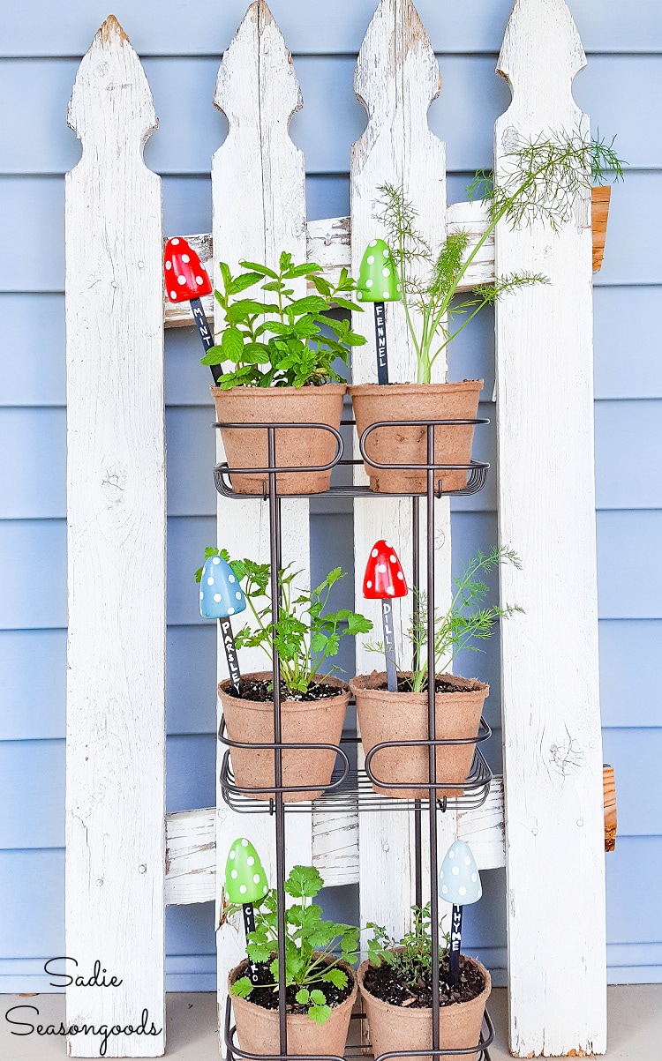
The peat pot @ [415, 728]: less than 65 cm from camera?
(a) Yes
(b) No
b
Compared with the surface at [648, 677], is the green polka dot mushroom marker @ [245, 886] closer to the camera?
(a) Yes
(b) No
a
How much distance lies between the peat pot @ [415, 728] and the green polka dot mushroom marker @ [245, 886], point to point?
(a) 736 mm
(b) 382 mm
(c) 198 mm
c
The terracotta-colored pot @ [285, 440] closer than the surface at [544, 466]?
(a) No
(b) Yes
b
